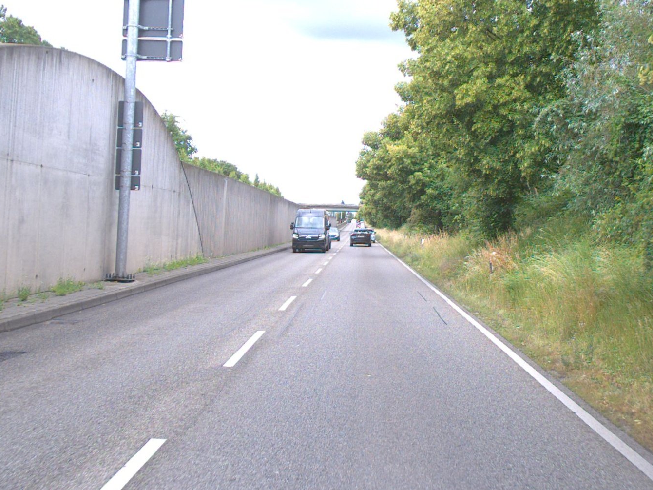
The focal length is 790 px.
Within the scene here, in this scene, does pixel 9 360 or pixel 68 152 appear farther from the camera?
pixel 68 152

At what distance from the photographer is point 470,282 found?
18.5 metres

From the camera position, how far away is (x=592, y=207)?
17.0 m

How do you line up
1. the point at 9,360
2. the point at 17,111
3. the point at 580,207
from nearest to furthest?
the point at 9,360 < the point at 17,111 < the point at 580,207

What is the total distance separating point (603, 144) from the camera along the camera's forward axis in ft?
51.6

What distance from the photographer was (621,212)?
15362 mm

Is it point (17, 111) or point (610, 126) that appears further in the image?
point (610, 126)

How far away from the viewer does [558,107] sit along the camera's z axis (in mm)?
17863

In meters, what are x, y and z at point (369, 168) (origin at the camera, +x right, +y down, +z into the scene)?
(2.37, -3.97, 42.96)

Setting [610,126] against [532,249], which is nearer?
[610,126]

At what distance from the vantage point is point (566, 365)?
864 cm

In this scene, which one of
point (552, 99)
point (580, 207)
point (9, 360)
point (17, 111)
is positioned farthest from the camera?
point (552, 99)

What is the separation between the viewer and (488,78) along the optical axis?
21.5 m

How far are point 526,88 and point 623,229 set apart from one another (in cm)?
724

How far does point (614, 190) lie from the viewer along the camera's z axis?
1613cm

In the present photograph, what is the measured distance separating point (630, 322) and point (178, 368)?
221 inches

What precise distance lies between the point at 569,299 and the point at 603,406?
4538 mm

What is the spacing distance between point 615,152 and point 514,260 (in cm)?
298

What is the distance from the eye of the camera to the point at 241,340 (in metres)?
10.8

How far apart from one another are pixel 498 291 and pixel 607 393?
914 cm

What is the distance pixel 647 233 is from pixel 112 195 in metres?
12.8

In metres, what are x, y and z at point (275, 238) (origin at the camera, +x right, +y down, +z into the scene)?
(-3.38, -0.40, 53.14)

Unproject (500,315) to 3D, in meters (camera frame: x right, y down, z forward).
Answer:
(3.05, 1.18, 13.63)
